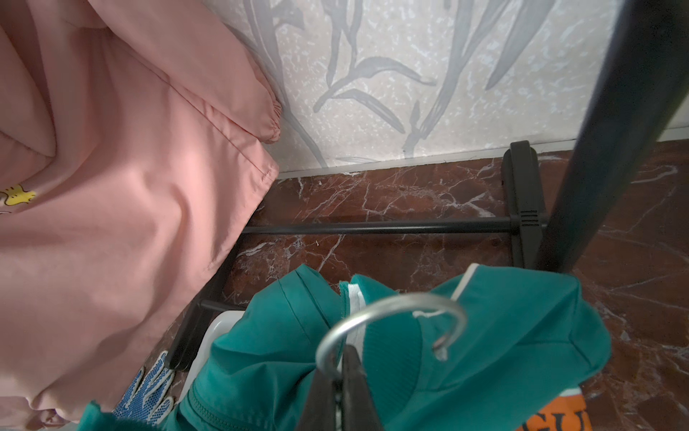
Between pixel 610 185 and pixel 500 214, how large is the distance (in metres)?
0.25

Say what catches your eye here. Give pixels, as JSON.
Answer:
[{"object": "teal jacket", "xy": [503, 336]}]

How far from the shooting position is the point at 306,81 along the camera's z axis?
410mm

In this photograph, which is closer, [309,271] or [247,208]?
[309,271]

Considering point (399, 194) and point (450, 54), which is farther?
point (399, 194)

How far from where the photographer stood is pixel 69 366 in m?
0.26

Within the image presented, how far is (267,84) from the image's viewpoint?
1.372ft

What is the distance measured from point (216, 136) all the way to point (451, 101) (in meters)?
0.34

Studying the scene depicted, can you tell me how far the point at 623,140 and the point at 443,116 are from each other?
330 mm

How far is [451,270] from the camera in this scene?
0.33 meters

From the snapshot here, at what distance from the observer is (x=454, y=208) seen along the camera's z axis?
1.198 ft

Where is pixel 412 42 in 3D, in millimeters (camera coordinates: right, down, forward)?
(98, -211, 314)

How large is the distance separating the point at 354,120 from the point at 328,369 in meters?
0.43

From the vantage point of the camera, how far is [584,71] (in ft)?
0.93

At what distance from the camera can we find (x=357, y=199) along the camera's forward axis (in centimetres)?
46.7

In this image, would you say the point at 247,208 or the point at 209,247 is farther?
the point at 247,208

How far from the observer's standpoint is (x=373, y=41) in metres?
0.33

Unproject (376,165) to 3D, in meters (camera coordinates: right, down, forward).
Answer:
(0.082, -0.098, 0.498)
